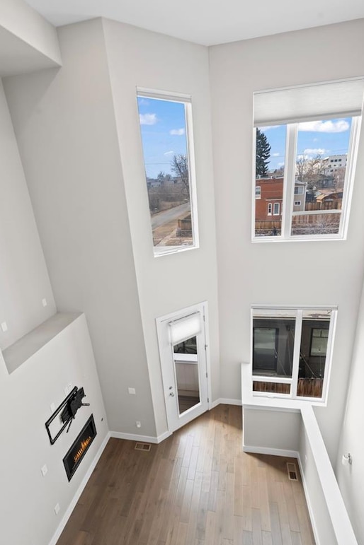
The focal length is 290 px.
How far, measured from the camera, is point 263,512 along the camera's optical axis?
381cm

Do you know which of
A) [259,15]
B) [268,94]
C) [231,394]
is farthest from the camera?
[231,394]

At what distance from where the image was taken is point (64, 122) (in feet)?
11.8

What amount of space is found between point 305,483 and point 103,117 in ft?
18.4

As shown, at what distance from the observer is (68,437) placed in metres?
3.96

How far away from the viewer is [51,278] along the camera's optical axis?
434 cm

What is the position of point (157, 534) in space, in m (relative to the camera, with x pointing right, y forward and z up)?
(-0.31, 3.61, -3.36)

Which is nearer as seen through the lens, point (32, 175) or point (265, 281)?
point (32, 175)

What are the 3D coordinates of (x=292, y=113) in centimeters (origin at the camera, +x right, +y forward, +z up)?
(153, 403, 219)

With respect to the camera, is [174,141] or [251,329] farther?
[251,329]

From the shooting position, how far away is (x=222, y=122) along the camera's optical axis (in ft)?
13.9

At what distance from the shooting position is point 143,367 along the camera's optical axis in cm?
446

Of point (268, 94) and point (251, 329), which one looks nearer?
point (268, 94)

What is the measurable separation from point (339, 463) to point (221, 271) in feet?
12.6

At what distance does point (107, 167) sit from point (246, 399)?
13.4 ft

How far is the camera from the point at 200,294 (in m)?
4.82

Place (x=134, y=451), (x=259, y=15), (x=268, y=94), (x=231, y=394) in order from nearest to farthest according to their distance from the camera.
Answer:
(x=259, y=15), (x=268, y=94), (x=134, y=451), (x=231, y=394)

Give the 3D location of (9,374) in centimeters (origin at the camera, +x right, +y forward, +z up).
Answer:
(-180, 297, -107)

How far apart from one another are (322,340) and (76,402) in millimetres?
4065

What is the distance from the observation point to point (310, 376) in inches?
204

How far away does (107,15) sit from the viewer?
10.6 feet

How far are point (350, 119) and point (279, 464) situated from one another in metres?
5.20

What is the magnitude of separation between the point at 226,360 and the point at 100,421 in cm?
246
